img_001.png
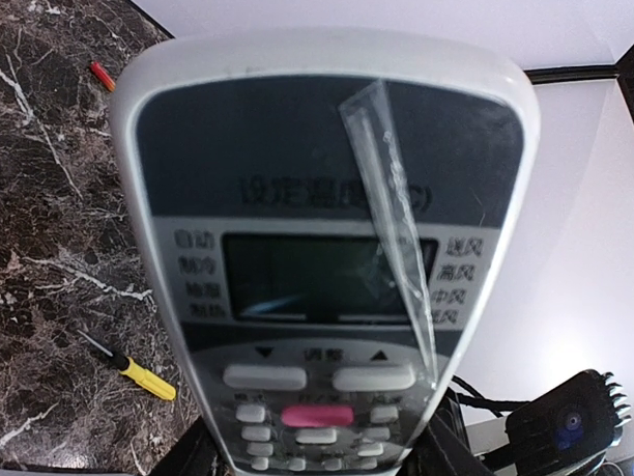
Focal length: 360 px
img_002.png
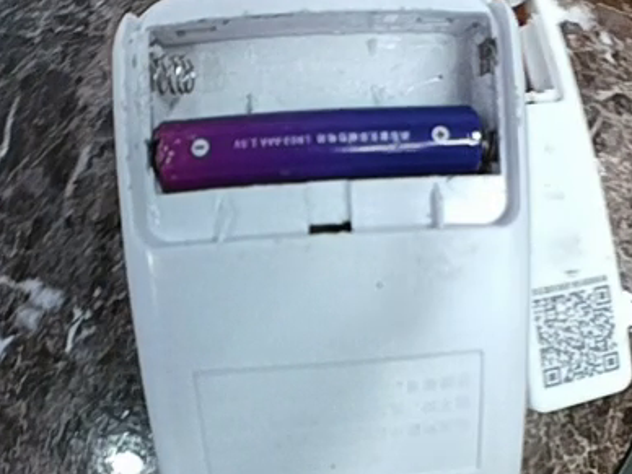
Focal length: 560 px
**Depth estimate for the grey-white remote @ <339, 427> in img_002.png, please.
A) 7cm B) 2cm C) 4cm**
A)

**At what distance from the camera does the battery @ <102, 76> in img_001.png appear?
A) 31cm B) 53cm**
A)

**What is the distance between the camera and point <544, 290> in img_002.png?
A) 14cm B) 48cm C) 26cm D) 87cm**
A)

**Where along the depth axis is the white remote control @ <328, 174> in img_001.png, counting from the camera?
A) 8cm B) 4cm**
B)

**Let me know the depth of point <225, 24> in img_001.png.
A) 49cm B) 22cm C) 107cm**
A)

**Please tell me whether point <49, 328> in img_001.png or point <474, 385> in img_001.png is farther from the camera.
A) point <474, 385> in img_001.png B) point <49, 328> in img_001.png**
A)

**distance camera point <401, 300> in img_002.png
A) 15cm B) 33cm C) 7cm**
C)

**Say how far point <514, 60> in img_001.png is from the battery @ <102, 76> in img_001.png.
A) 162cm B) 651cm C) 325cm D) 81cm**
D)

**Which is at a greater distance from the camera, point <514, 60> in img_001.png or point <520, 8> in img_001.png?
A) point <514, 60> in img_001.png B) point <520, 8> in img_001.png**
A)

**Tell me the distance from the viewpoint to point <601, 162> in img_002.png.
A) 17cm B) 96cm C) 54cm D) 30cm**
A)

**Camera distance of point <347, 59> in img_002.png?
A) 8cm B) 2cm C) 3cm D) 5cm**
A)

